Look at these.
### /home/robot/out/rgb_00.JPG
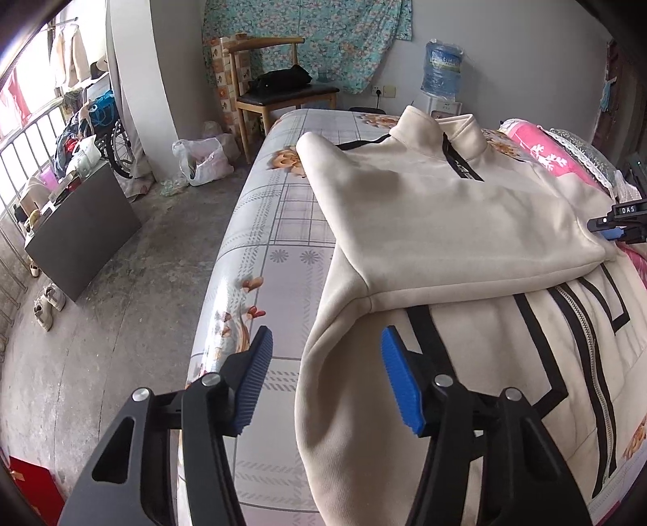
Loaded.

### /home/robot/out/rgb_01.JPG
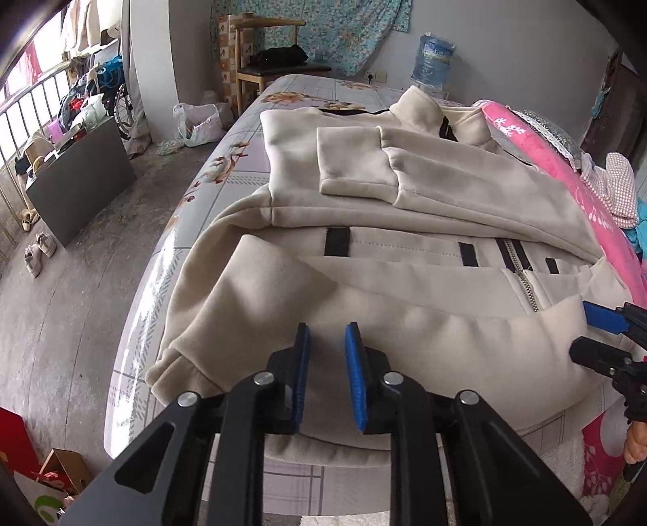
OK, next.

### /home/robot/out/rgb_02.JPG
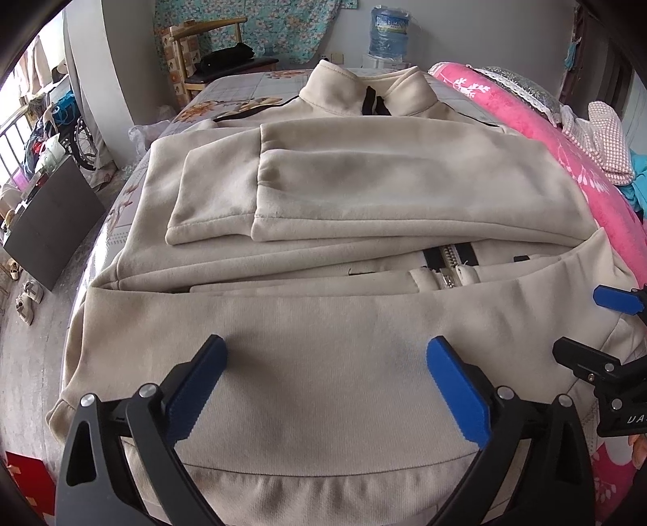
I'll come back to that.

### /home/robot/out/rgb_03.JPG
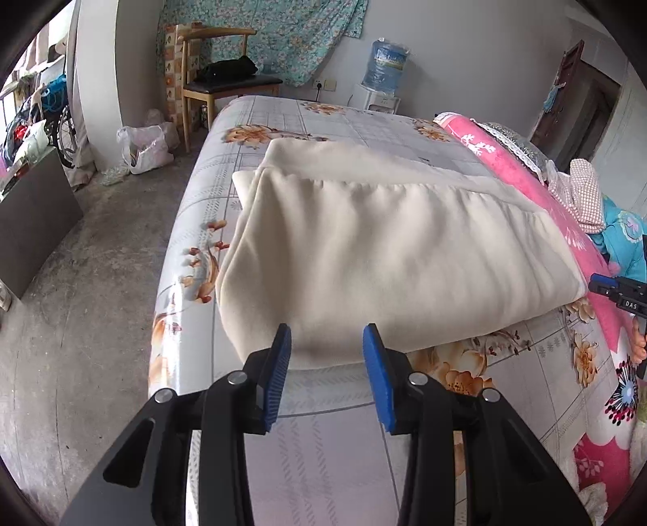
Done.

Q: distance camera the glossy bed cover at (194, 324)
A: Approx. 149 mm.
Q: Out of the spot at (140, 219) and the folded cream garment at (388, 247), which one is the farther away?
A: The spot at (140, 219).
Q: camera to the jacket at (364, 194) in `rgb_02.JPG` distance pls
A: Approx. 162 mm.
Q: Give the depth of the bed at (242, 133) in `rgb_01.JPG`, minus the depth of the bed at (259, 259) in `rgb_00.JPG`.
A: 74 mm.
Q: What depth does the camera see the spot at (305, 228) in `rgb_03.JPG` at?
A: Approx. 187 mm.
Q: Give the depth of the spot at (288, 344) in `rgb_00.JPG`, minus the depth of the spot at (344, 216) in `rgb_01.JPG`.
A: -25 mm.
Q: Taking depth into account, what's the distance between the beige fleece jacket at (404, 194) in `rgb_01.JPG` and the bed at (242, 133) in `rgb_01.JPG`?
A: Approx. 219 mm.
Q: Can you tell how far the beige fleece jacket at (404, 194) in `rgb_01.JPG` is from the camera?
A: Approx. 183 mm.
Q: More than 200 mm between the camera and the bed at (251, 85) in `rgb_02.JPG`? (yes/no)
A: Yes.
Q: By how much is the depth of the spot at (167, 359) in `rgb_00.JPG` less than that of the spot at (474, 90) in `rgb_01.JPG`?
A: 692 mm.
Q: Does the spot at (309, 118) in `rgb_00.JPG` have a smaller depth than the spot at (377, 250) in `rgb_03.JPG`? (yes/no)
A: No.
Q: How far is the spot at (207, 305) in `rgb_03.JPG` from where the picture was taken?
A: Approx. 158 mm.
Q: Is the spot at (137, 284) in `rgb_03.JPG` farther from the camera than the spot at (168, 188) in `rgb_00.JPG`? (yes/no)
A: No.
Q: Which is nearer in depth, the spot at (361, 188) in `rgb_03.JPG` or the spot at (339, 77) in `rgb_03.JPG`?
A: The spot at (361, 188) in `rgb_03.JPG`.
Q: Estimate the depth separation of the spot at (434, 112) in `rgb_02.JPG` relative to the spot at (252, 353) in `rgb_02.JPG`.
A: Approx. 141 mm.
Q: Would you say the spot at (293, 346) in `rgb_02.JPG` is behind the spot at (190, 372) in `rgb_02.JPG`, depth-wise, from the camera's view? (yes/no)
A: Yes.
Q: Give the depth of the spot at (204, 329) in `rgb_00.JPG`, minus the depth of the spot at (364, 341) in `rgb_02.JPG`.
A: 55 mm.
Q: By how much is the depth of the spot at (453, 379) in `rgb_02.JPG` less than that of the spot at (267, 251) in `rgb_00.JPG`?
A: 119 mm.
